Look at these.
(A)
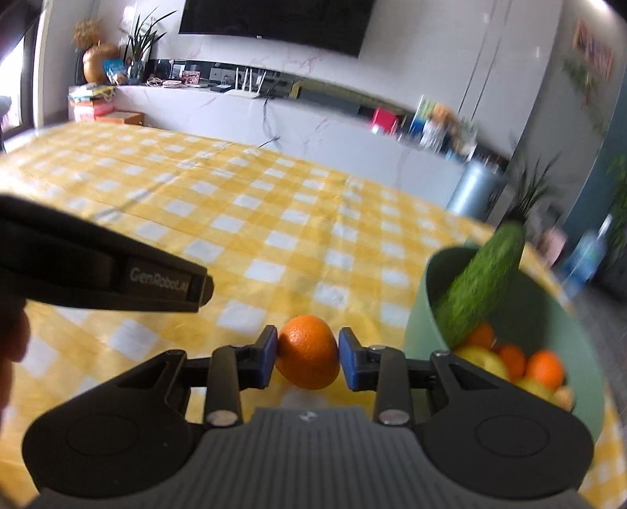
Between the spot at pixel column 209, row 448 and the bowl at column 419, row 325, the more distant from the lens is the bowl at column 419, row 325.
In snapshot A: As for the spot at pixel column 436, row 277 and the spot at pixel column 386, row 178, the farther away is the spot at pixel column 386, row 178.
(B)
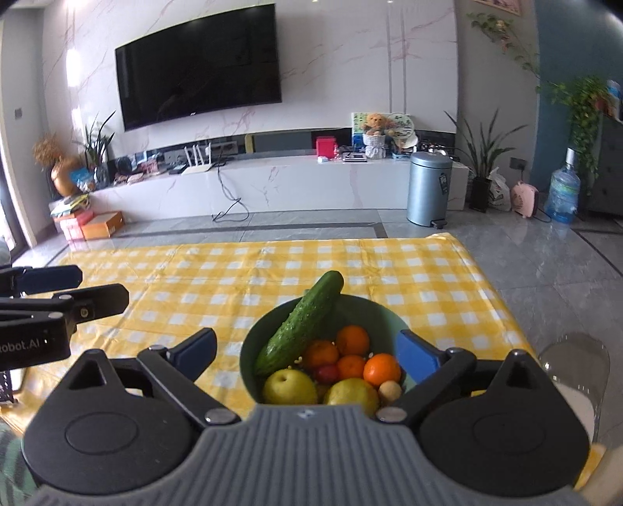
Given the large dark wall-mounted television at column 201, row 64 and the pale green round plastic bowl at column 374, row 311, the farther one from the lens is the large dark wall-mounted television.
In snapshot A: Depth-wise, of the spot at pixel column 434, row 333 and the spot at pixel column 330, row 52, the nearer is the spot at pixel column 434, row 333.
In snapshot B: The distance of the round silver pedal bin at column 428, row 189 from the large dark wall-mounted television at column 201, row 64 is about 64 in.
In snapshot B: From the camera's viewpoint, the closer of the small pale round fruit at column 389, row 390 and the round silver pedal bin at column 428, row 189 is the small pale round fruit.
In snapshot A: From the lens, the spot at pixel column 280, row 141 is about 64 in away.
